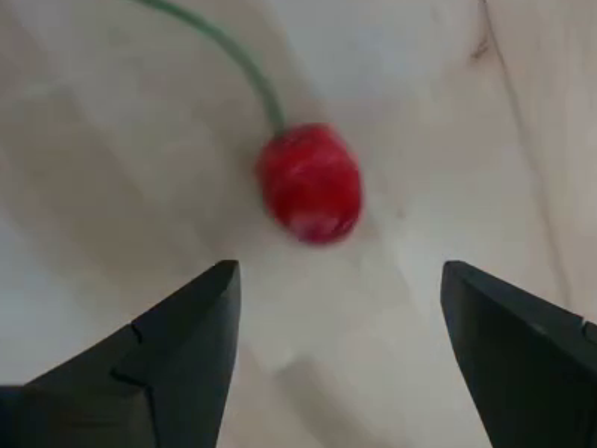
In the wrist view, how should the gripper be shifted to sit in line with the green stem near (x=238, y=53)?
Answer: 25 mm left and 49 mm up in the end effector's frame.
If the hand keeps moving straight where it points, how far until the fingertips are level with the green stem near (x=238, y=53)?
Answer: Approx. 9 mm.
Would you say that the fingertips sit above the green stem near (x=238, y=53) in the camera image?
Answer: No.
